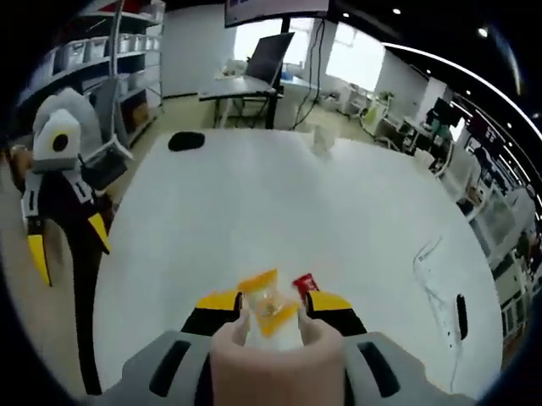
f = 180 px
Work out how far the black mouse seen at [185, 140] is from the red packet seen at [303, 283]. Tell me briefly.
Somewhere around 41.4cm.
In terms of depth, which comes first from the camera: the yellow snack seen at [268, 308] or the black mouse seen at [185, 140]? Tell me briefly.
Should be the yellow snack.
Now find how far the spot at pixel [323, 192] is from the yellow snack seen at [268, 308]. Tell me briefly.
Around 25.7cm, point to point.
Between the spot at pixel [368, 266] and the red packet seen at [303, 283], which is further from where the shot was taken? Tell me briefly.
The spot at pixel [368, 266] is deeper.
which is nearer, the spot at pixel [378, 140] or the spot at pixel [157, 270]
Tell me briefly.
The spot at pixel [157, 270] is the nearer one.
